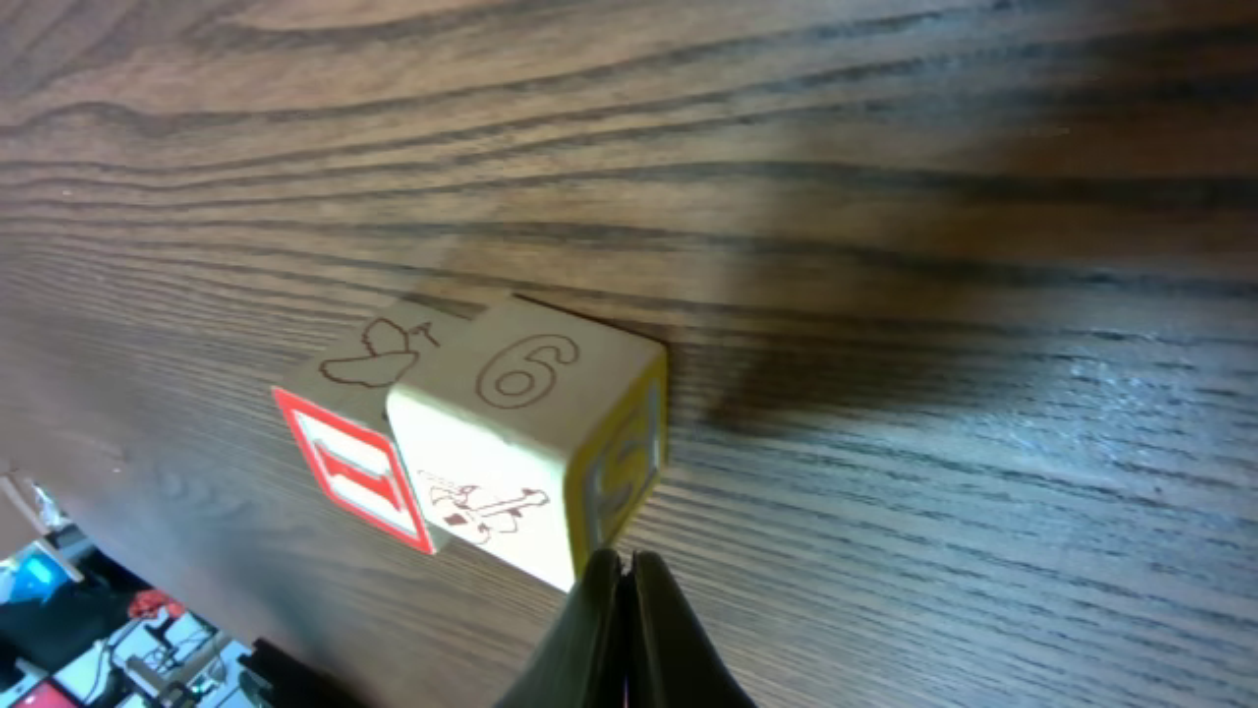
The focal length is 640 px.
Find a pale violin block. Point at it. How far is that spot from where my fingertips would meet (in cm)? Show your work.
Where the fingertips would meet: at (622, 585), depth ≈ 9.5 cm
Pale violin block: at (525, 413), depth ≈ 8.7 cm
Forward = object depth − fingertip depth = 8.7 − 9.5 = -0.8 cm
Right of the fingertips ≈ -1.3 cm
Down from the fingertips ≈ -2.6 cm
Total distance = √(forward² + right² + down²) = √((-0.8)² + (-1.3)² + (-2.6)²) = 3.0 cm
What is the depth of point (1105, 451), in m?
0.07
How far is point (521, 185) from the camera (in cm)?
9.5
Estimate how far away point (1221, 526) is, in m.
0.07
